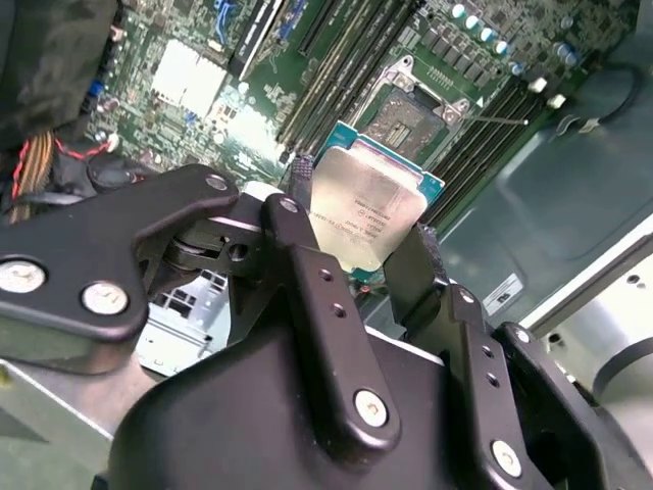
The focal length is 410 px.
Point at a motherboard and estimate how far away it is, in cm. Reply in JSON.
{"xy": [239, 87], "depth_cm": 30.7}
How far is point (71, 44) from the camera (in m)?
0.236
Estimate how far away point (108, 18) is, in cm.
25.7
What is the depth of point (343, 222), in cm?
14.7
